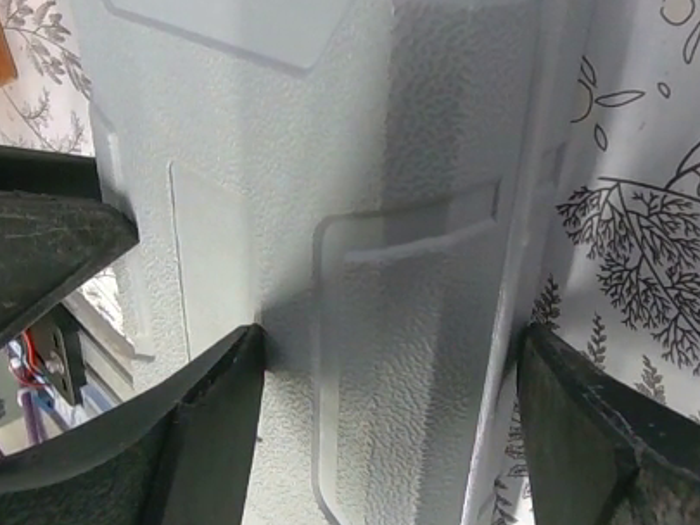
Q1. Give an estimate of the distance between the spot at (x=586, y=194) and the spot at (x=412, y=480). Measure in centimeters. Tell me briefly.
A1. Best guess: 6.7 cm.

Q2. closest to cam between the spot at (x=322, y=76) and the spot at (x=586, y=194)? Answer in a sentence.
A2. The spot at (x=322, y=76) is closest.

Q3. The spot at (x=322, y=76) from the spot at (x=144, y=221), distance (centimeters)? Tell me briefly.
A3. Best guess: 8.7 cm.

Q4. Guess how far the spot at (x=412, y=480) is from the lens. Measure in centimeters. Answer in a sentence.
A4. It's 13.4 cm away.

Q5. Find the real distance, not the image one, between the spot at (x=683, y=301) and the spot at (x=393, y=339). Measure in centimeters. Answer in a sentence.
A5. I get 5.7 cm.

